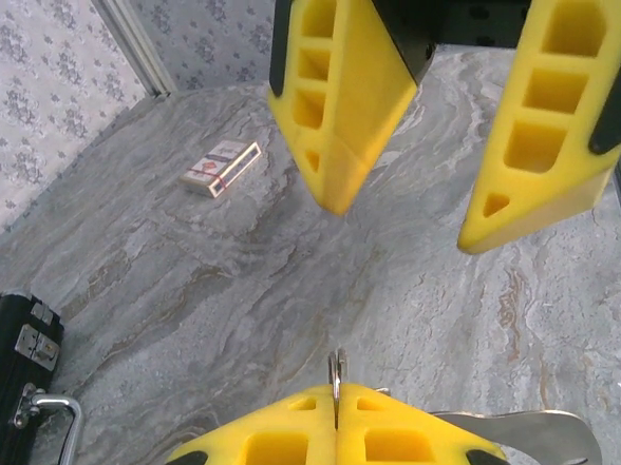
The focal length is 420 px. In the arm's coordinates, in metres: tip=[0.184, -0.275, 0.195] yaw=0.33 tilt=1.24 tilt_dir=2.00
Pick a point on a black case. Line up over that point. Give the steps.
Black case: pixel (23, 331)
Where the gripper would land: below the picture
Gap right in the picture ≈ -0.298 m
Gap up in the picture ≈ 0.150 m
Picture right, in the arm's axes = (cos(yaw), sin(yaw)) = (cos(0.33), sin(0.33)) = (0.946, 0.324)
Picture up, in the arm's axes = (-sin(yaw), cos(yaw)) = (-0.324, 0.946)
Move = gap right * picture right + gap up * picture up = -0.298 * (0.946, 0.324) + 0.150 * (-0.324, 0.946) = (-0.331, 0.045) m
Goal = tip + move = (0.184, -0.275) + (-0.331, 0.045) = (-0.147, -0.230) m
Length of the move = sqrt((-0.331)^2 + 0.045^2) = 0.334 m
Lined up before moving (within 0.02 m)? 0.334 >= 0.02, so no
